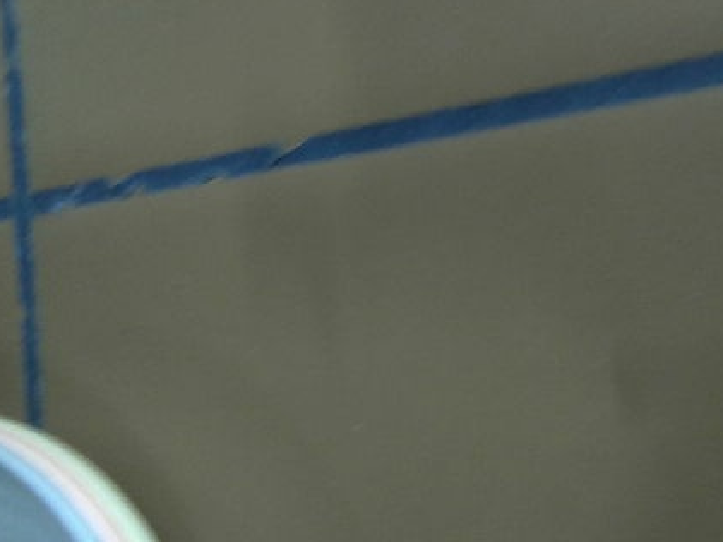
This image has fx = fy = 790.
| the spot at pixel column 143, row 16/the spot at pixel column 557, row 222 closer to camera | the spot at pixel column 557, row 222 |
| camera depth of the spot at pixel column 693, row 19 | 0.231 metres |
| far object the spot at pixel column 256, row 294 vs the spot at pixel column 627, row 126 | the spot at pixel column 256, row 294 |
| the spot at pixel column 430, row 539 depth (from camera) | 0.268 metres |
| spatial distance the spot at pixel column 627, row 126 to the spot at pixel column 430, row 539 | 0.150 metres |
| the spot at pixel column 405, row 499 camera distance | 0.272 metres |
